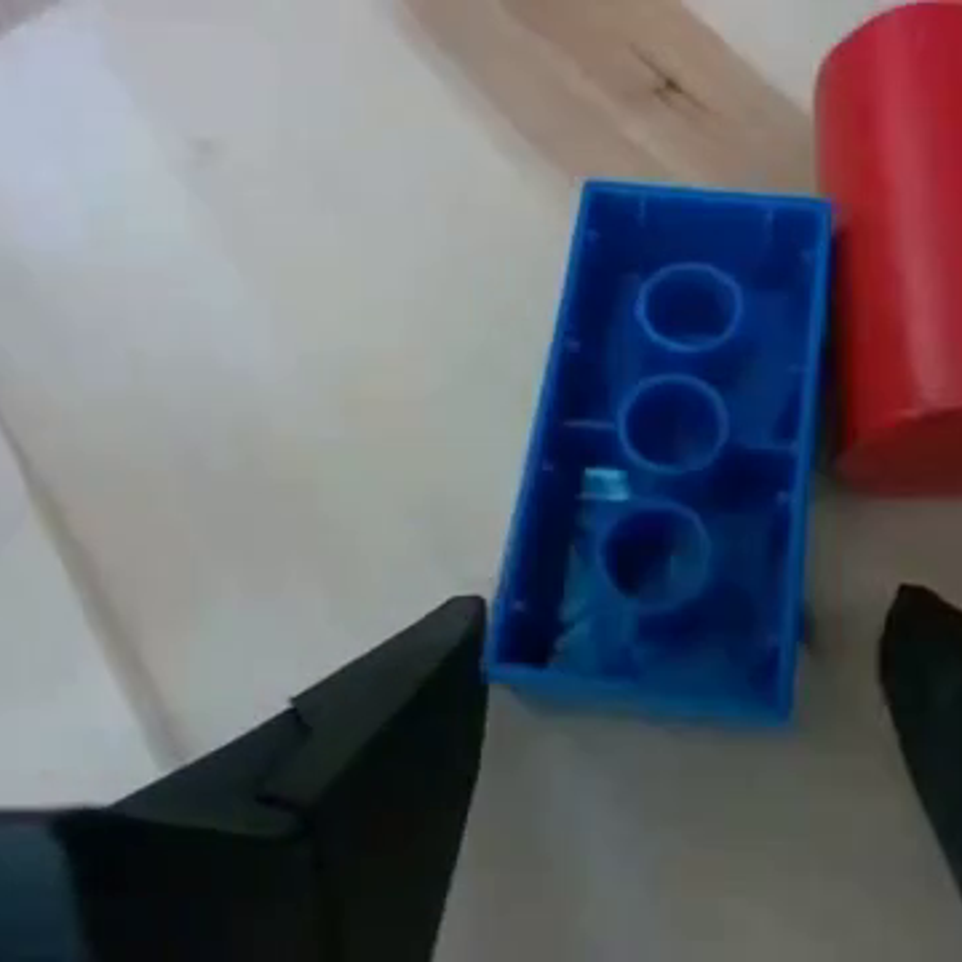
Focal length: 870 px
**Find: distance between gripper tips and the red cylinder block at (x=949, y=247). No need to be exact.**
About 0.06 m

**from the fingertips, is the blue block at (x=672, y=458) under 0.04 m away
Answer yes or no.**
Yes

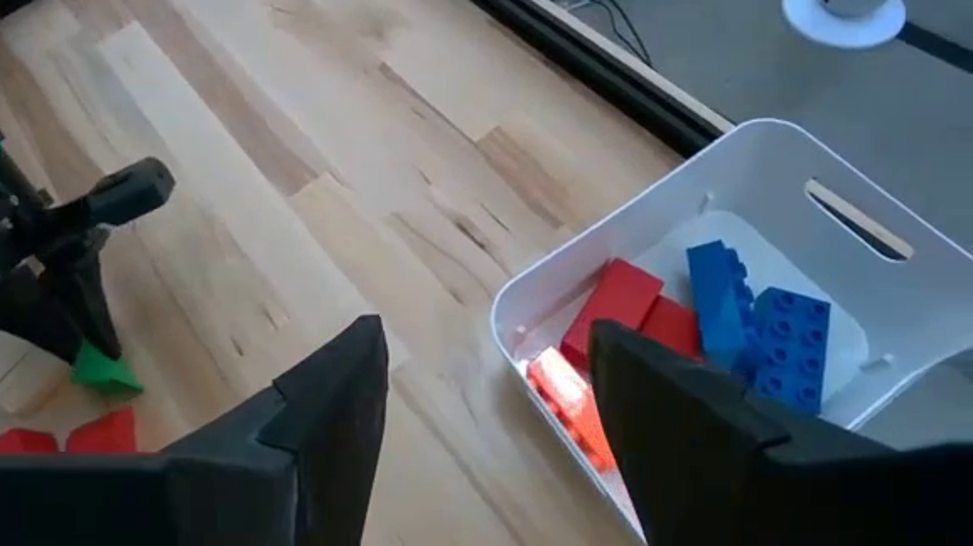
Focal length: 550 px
**Find: distance between gripper tips and the white tray at (x=655, y=235). No need to be exact.**
About 0.25 m

